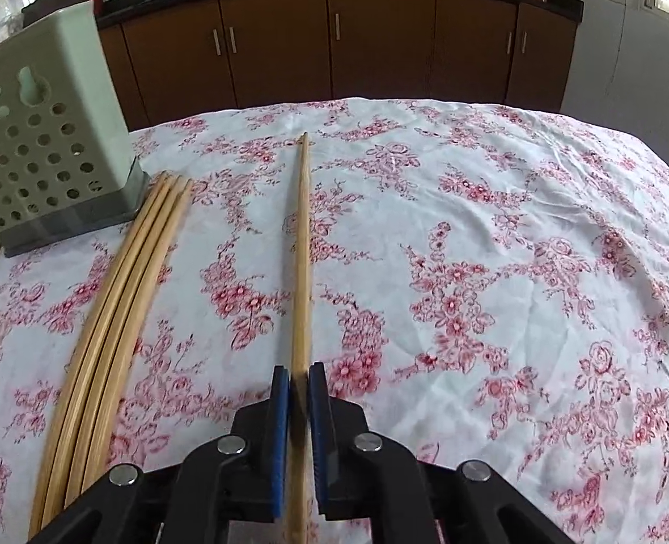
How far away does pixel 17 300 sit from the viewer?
0.506 ft

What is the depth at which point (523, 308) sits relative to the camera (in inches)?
6.09

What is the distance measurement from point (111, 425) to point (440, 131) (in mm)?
313

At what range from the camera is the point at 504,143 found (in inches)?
10.88

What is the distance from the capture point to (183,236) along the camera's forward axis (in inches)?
7.47

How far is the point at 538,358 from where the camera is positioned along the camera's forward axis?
13.6 cm

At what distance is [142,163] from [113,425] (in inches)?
8.54

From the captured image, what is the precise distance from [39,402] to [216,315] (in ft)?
0.340

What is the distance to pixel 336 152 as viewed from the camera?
249mm

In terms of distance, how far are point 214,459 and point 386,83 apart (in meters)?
1.482

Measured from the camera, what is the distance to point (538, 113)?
34.0 centimetres

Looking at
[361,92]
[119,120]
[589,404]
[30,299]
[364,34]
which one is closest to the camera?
[589,404]

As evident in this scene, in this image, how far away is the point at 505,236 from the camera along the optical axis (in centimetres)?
19.1

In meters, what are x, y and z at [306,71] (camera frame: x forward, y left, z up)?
(1.204, 0.091, 0.781)

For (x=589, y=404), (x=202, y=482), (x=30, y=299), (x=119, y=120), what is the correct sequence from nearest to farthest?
(x=202, y=482), (x=589, y=404), (x=30, y=299), (x=119, y=120)

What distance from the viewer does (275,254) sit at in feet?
0.587

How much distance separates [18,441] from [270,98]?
140.5 cm

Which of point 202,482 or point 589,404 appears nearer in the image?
point 202,482

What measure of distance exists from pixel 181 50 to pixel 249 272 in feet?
4.288

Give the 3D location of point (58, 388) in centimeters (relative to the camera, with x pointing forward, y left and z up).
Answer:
(12.1, 13.0, -5.5)

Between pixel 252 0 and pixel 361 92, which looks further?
pixel 361 92

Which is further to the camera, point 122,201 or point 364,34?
point 364,34

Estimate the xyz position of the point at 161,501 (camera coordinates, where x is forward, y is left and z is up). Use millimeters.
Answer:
(59, 38, -52)
